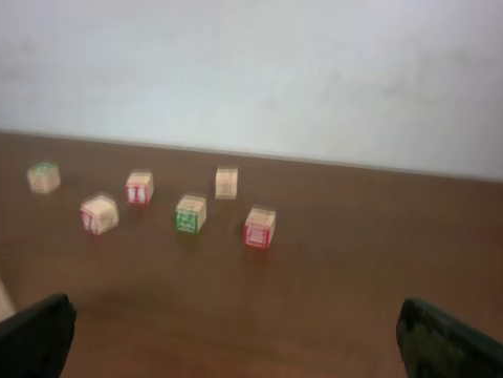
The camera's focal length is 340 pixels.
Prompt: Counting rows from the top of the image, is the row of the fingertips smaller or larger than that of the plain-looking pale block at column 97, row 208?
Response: Larger.

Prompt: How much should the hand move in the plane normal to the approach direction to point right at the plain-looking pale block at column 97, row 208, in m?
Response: Left 0.168 metres, then down 0.123 metres.

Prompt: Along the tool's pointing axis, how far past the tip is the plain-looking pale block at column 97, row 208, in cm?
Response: 29.3 centimetres.

